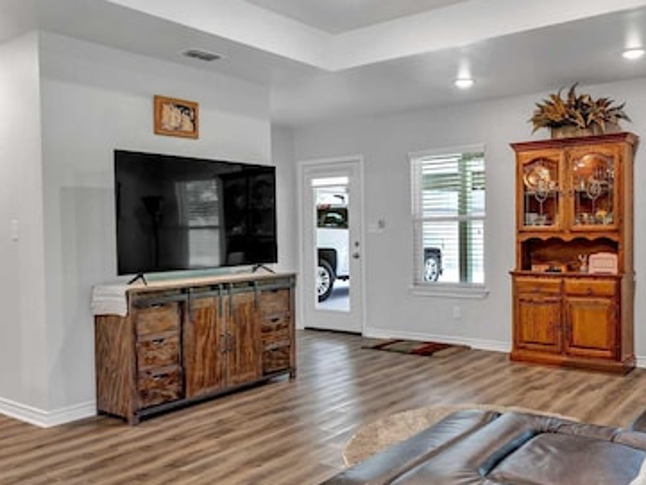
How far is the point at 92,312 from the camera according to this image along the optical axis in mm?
4378

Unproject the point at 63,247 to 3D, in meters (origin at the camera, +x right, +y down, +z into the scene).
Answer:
(-1.62, 0.04, 4.26)

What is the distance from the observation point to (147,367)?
163 inches

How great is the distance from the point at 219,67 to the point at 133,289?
184 cm

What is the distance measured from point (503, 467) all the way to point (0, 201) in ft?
12.9

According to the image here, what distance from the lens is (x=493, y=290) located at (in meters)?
6.08

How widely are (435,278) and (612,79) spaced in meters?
2.62

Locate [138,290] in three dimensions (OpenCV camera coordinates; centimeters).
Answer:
(-112, 30, 410)

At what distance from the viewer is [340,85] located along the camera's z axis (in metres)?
5.45

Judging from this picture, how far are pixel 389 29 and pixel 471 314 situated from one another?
2987mm

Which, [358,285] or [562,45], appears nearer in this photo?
[562,45]

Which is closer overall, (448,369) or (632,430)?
(632,430)

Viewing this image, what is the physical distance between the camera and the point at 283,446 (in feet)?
11.6

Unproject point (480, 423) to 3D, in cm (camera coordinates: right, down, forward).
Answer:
(55, 63, 215)

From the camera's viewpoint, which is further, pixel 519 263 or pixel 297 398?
pixel 519 263

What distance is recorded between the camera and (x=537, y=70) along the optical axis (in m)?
4.90

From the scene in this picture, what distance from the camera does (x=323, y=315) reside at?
767 centimetres

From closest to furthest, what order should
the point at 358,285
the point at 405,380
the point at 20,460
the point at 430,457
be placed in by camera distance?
the point at 430,457 < the point at 20,460 < the point at 405,380 < the point at 358,285

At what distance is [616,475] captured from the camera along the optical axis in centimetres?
169

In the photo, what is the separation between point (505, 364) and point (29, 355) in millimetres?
3632

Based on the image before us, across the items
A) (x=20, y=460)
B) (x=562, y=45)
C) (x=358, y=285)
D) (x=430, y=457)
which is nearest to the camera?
(x=430, y=457)

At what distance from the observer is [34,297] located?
14.0ft

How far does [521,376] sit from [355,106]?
315cm
